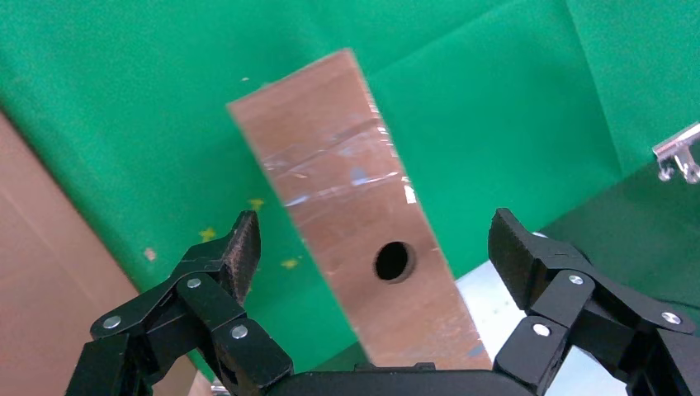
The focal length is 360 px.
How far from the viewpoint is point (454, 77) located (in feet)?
1.286

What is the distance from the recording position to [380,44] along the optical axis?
0.366 m

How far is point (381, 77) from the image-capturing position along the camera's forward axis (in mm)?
374

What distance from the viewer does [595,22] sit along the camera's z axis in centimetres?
41.6

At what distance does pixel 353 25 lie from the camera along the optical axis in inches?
14.05

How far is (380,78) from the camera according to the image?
0.374 metres

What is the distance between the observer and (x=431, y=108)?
1.294 ft
